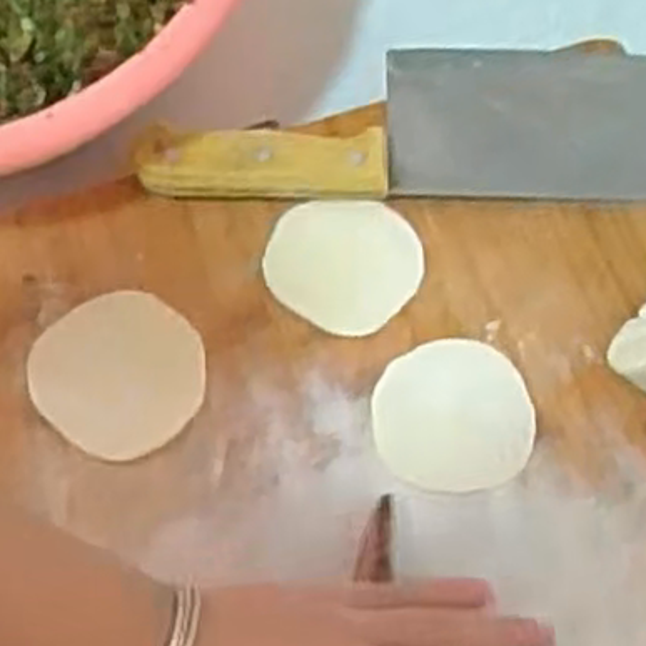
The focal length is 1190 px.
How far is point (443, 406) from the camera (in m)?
0.49
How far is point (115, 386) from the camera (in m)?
0.50
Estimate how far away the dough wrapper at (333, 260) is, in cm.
52.5
